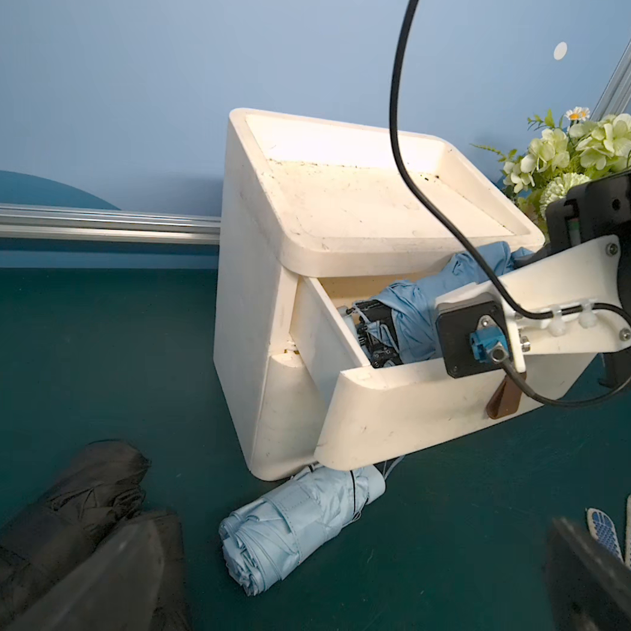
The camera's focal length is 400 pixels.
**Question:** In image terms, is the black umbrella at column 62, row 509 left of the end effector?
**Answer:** yes

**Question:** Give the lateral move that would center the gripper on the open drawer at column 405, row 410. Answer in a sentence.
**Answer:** I need to move sideways to line up with the open drawer at column 405, row 410, and the move is 1.2 inches to the right.

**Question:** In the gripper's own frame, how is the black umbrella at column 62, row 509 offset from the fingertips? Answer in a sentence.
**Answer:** It's 7.9 inches to the left, 6.4 inches down and 4.9 inches forward.

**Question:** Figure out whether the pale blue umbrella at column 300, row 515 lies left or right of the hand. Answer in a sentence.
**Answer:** From the hand's current position, the pale blue umbrella at column 300, row 515 is to the left.

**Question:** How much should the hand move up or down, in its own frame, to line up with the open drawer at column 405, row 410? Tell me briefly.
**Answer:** It's 2.8 inches down.

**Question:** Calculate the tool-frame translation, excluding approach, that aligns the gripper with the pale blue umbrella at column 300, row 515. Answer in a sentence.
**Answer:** Move the gripper 1.6 inches to the left and 7.9 inches down.

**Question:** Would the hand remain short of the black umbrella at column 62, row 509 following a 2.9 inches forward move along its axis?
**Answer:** yes

